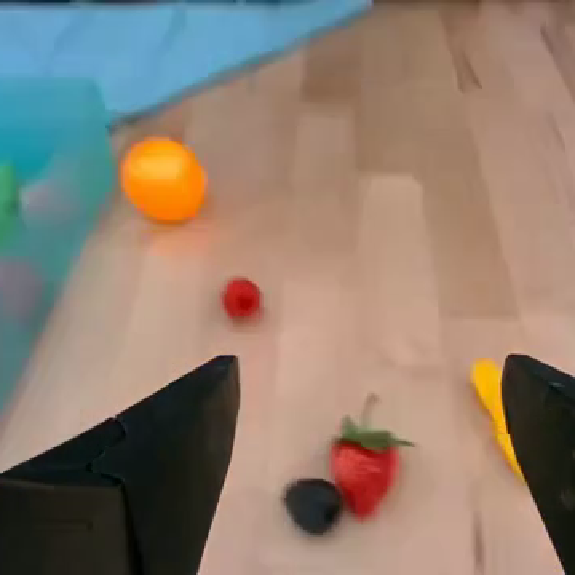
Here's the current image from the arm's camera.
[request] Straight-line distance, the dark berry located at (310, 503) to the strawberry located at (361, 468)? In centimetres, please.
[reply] 2.8 centimetres
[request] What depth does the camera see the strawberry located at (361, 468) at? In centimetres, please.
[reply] 23.1 centimetres
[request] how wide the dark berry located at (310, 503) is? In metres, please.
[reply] 0.027 metres
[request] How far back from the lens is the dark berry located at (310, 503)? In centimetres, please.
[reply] 23.2 centimetres
